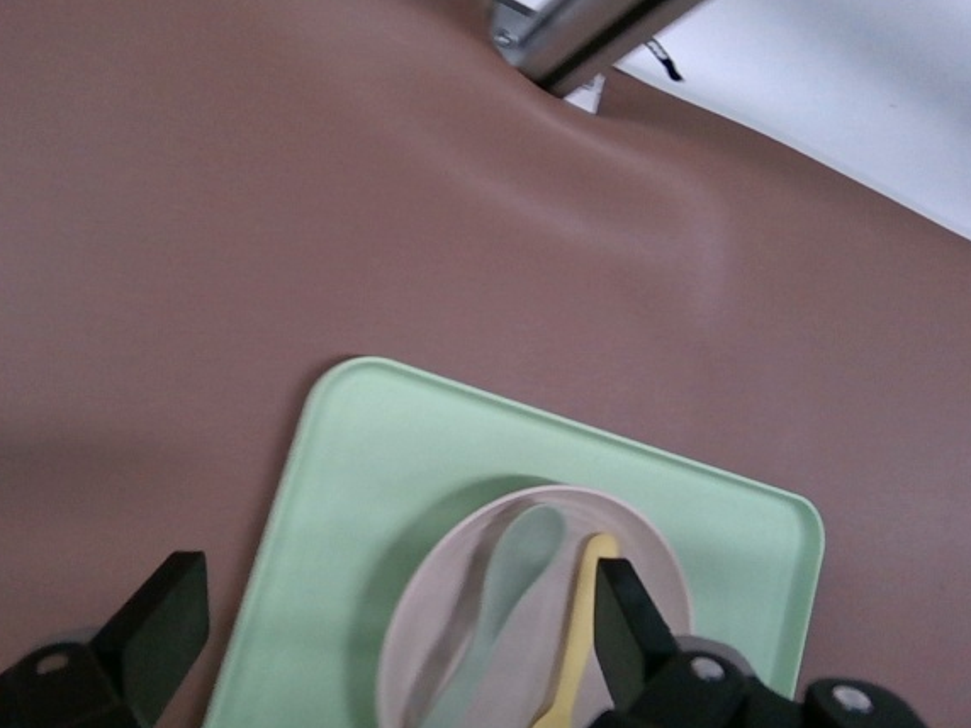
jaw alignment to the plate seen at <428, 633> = right by 2 millimeters and down by 106 millimeters
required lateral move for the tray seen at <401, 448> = left
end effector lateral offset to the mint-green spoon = right by 58 millimeters
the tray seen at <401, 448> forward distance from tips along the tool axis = 195 millimeters
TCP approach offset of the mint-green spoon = 196 millimeters
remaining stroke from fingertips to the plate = 174 millimeters
